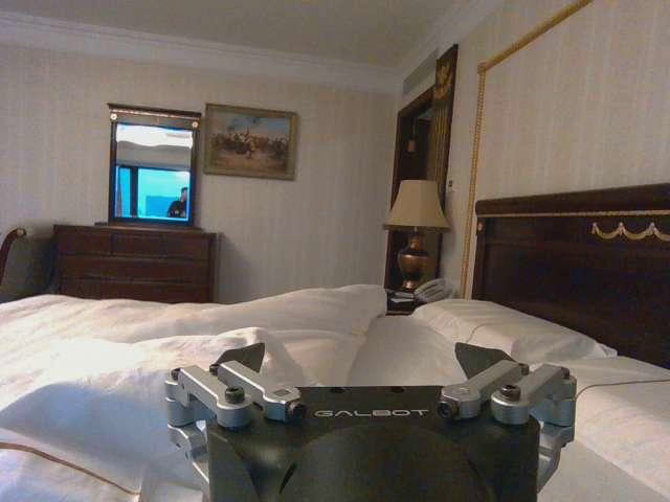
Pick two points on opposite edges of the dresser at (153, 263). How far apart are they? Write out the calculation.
Physical size ~ 111.6 cm
Opposite edges: (56, 258), (215, 267)
Size in the image = sqrt((215 - 56)**2 + (267 - 258)**2) = 159 px
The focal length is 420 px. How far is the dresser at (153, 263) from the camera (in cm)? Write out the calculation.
Distance from the camera = focal length * physical size / size in the image = 420 * 111.6 / 159 = 294.8 cm
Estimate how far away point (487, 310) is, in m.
1.787
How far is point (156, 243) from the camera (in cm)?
309.5
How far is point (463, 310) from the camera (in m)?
1.780
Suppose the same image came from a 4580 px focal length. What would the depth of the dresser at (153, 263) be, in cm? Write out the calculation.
Distance from the camera = focal length * physical size / size in the image = 4580 * 111.6 / 159 = 3214.6 cm
